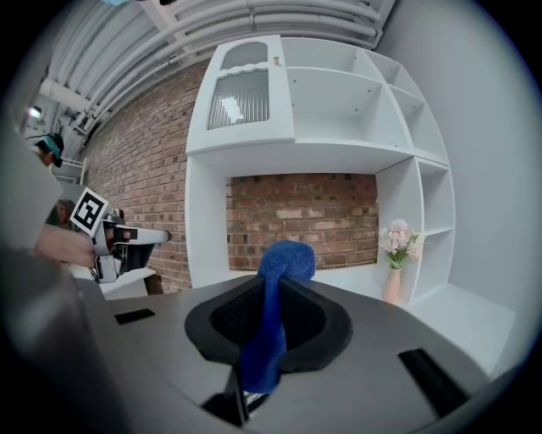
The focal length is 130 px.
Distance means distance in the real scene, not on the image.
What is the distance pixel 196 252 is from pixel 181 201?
47.2cm

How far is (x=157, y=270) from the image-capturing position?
66.5cm

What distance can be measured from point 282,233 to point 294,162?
0.329 m

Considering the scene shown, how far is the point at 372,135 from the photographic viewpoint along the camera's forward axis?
0.429m

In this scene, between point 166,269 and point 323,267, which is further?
point 166,269

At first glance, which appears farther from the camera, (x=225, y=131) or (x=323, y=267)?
(x=323, y=267)

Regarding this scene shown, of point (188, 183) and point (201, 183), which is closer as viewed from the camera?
point (188, 183)

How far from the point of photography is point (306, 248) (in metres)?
0.118

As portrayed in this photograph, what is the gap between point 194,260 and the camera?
32.1 cm

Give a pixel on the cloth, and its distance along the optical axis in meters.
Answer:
(273, 314), 0.094 meters

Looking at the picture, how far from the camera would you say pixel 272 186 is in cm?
61.2

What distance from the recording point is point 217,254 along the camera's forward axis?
0.458 metres

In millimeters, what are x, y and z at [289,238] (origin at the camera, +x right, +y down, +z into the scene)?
(80, 118, 604)

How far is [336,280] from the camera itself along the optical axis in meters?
0.500

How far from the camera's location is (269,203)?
0.613 m

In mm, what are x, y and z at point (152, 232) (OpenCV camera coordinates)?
(-222, 35, 188)

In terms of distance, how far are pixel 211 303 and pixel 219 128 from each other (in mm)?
383

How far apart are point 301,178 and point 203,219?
1.507 feet
